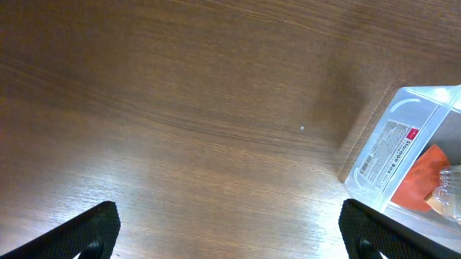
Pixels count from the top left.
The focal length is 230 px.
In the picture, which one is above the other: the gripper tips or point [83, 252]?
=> The gripper tips.
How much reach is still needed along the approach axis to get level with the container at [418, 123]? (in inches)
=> 6.0 in.
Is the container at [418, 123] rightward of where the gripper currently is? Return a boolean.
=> True
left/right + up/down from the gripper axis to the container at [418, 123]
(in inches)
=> 7.8 in right and 1.1 in down.
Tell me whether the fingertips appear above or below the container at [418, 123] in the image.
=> Below.
